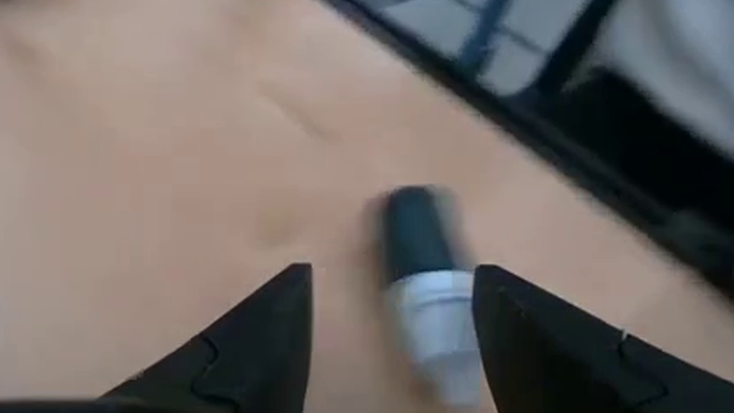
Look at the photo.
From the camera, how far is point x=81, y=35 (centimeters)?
roughly 15.9 cm
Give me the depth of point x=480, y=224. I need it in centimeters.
roughly 15.6 cm
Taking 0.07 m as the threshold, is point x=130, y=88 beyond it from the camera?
yes
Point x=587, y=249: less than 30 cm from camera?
yes
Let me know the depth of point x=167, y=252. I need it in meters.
roughly 0.119 m
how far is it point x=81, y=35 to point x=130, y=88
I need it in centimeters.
roughly 2.7 cm
